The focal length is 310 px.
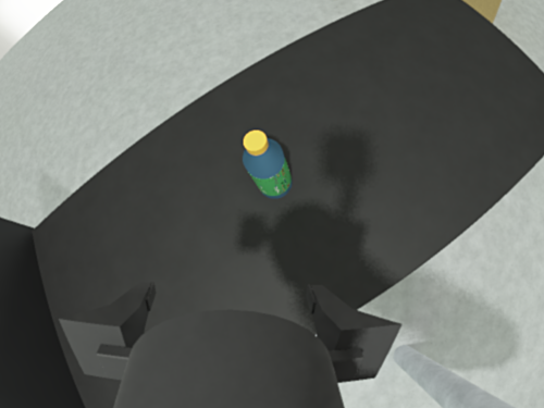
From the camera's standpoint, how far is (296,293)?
0.467m

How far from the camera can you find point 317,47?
0.605 m

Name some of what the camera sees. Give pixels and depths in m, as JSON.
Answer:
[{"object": "bottle", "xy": [267, 164], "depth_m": 0.410}]

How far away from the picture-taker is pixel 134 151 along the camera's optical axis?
0.612 meters

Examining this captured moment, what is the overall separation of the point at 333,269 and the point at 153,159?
412 mm

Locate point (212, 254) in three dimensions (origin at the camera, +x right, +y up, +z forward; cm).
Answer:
(-10.1, -8.6, 51.1)

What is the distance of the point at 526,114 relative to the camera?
1.559 ft

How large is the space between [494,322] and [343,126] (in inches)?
48.06

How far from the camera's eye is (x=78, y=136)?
72.06 inches

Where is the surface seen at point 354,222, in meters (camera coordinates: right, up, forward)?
(0.133, -0.029, 0.484)

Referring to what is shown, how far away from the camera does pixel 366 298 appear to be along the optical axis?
445 millimetres

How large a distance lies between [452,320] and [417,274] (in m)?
0.268

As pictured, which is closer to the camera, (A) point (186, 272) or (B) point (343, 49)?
(A) point (186, 272)

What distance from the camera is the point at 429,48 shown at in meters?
0.558

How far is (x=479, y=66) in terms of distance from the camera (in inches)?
20.65

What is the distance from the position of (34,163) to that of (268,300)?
2.376m

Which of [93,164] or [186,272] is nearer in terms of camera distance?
[186,272]
